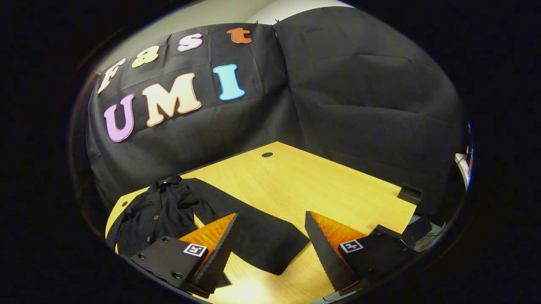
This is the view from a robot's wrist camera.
Find the distance between the wooden table at (304, 181) and the camera. Report lengths in millimeters.

400 millimeters

The point at (291, 155) and the point at (322, 153): how much farther off is the second one? Report lengths in millimeters.

397 millimeters

Which is the more distant of the point at (180, 229) and the point at (155, 150)?

The point at (155, 150)

Let me know the depth of the point at (168, 126). Report lengths in millimeters.

639 millimeters

